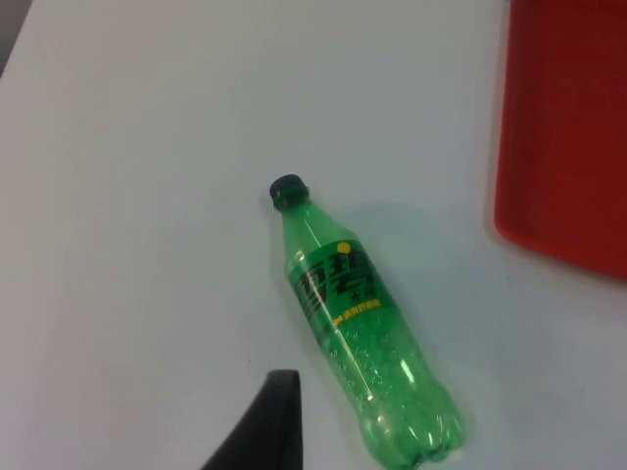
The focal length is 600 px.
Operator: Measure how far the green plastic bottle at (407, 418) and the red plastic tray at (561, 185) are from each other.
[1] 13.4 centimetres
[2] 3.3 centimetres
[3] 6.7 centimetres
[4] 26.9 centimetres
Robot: 4
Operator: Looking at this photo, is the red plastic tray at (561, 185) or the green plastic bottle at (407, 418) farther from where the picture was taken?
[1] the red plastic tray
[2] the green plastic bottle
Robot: 1
